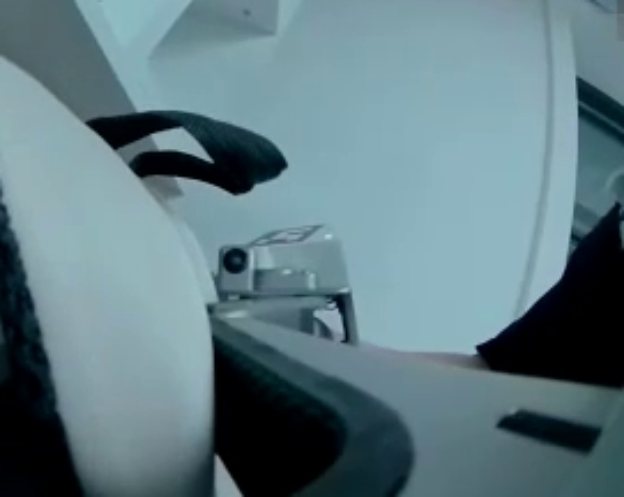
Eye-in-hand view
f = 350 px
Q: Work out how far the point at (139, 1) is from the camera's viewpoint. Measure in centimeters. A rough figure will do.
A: Roughly 19 centimeters from the viewpoint.
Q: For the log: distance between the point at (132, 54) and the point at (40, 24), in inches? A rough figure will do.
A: Somewhere around 3 inches.
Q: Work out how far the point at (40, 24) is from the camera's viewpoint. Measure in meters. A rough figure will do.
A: I'd estimate 0.15 meters.
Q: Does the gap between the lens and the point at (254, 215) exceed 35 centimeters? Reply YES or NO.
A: YES
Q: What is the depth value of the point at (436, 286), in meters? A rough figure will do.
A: Roughly 0.85 meters from the viewpoint.
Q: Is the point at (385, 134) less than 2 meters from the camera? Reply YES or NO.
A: YES
